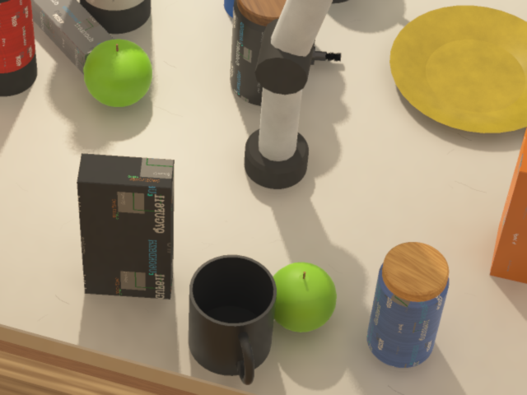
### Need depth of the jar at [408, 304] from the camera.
about 146 centimetres

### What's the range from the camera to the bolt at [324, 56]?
about 181 centimetres

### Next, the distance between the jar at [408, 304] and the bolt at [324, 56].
about 45 centimetres

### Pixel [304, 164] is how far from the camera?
about 168 centimetres

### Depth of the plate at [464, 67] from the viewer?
about 182 centimetres

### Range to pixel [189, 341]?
about 154 centimetres

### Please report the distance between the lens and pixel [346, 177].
about 171 centimetres

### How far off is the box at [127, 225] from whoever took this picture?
about 150 centimetres

